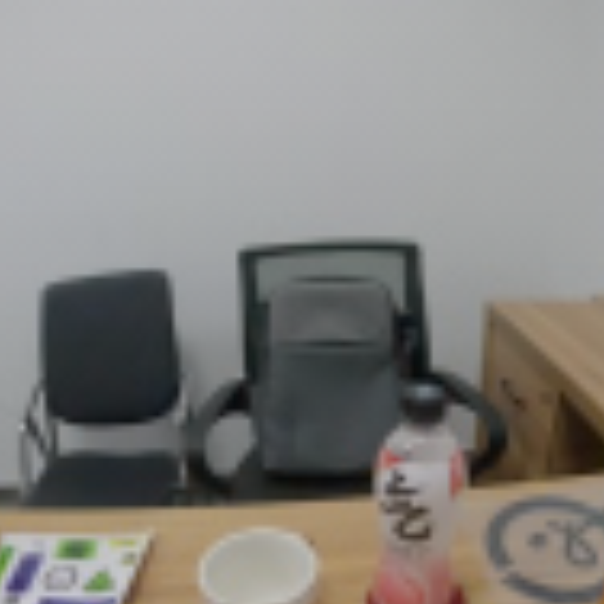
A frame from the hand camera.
Can you tell how far point (202, 549) is from the camera? Round it. It's roughly 53 centimeters from the lens.
Can you tell how far point (170, 163) is from the camera? Round it. It's roughly 155 centimeters from the lens.
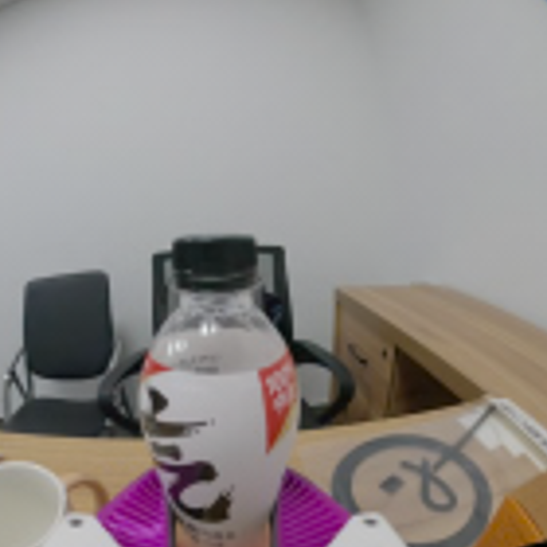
Can you tell how far point (64, 279) is from the camera? Round it. It's roughly 107 centimeters from the lens.
Can you tell how far point (123, 72) is from the camera? Round it. It's roughly 121 centimeters from the lens.
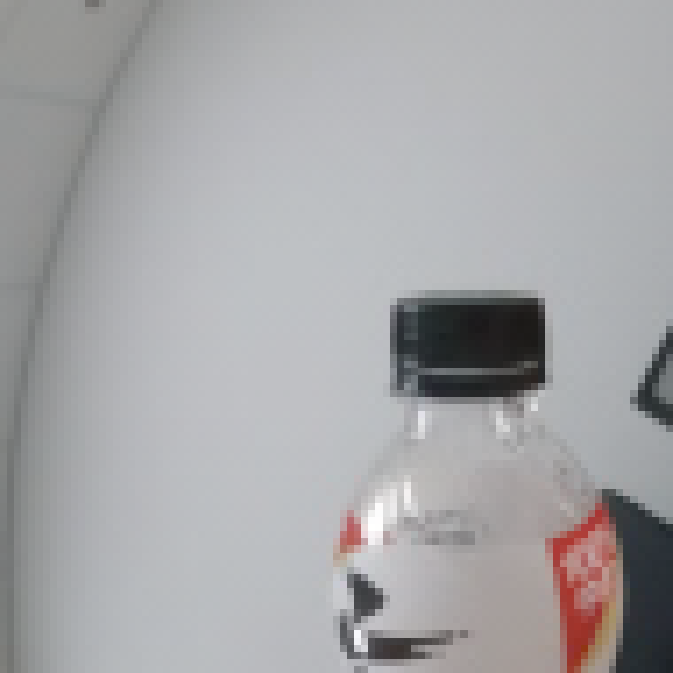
Can you tell how far point (315, 343) is from the camera? Round it. It's roughly 158 centimeters from the lens.
Can you tell how far point (634, 364) is from the camera? Round it. It's roughly 129 centimeters from the lens.
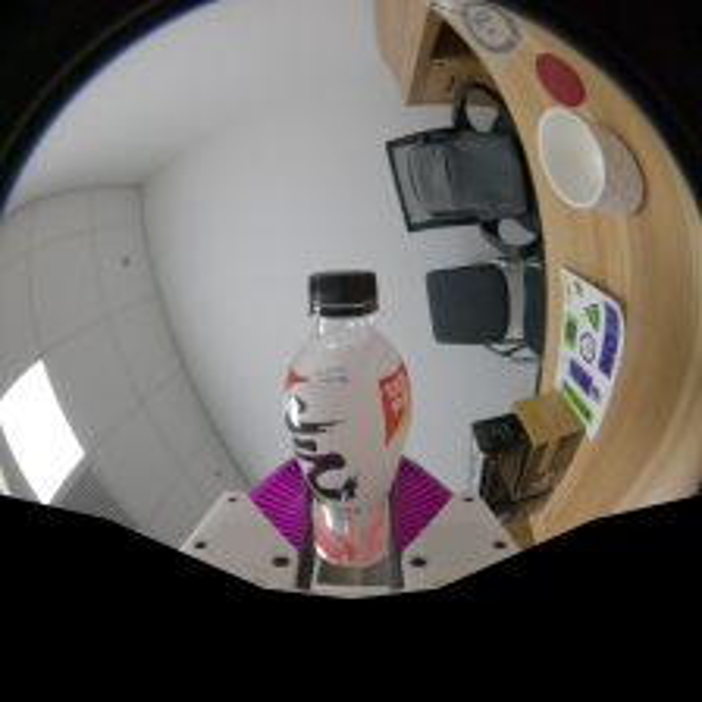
Can you tell how far point (267, 427) is from the camera? Round it. It's roughly 197 centimeters from the lens.
Can you tell how far point (490, 496) is from the camera? Round it. It's roughly 33 centimeters from the lens.
